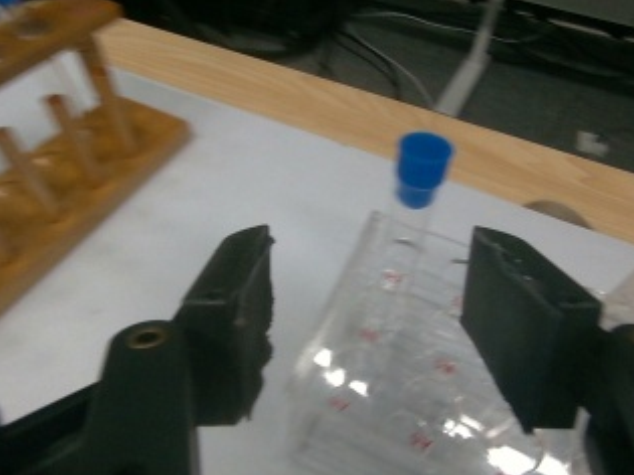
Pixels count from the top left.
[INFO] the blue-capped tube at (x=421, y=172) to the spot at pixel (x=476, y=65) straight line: 1.541 meters
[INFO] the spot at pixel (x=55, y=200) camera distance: 0.232 meters
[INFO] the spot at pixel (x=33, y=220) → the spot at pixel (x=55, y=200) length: 0.018 meters
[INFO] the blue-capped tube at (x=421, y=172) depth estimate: 0.127 meters
